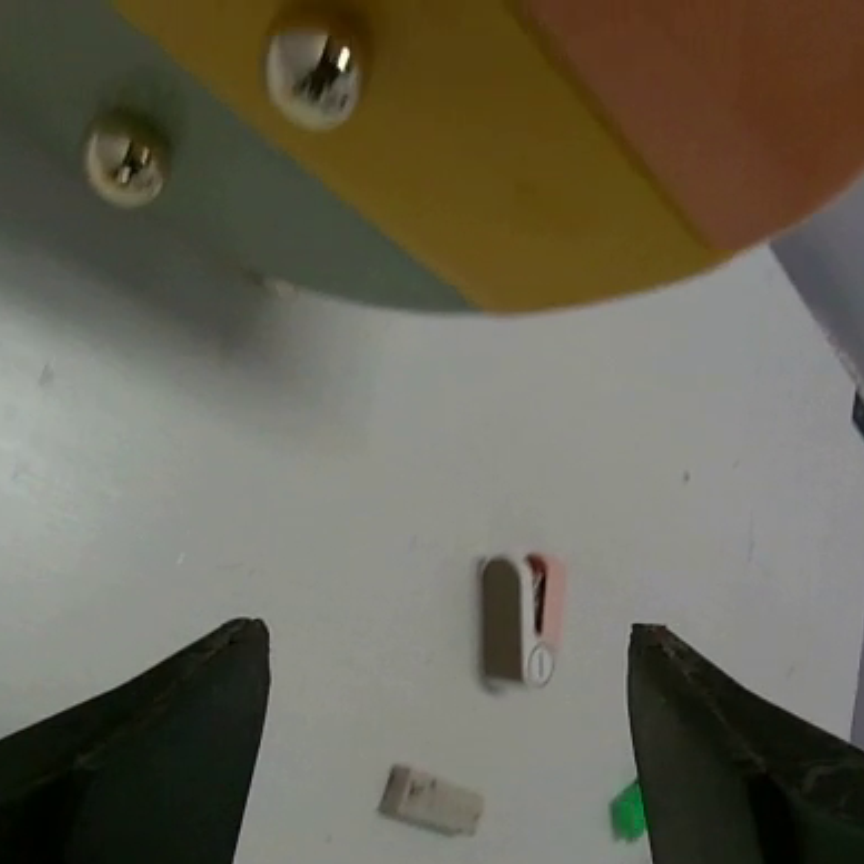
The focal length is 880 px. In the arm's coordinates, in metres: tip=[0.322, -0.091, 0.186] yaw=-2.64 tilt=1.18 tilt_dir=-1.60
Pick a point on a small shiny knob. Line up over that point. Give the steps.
Small shiny knob: pixel (128, 154)
Spot straight below the gripper: (5, 609)
Offset right in the image ≈ 0.000 m
Offset up in the image ≈ 0.119 m
Image right, in the arm's axes = (cos(yaw), sin(yaw)) = (cos(-2.64), sin(-2.64)) = (-0.877, -0.481)
Image up, in the arm's axes = (-sin(yaw), cos(yaw)) = (0.481, -0.877)
Move = offset right * image right + offset up * image up = 0.000 * (-0.877, -0.481) + 0.119 * (0.481, -0.877) = (0.057, -0.104) m
New position = tip + move = (0.322, -0.091) + (0.057, -0.104) = (0.379, -0.195) m
Length of the move = sqrt(0.057^2 + (-0.104)^2) = 0.119 m
Lined up before the move (within 0.02 m)? 0.119 >= 0.02, so no
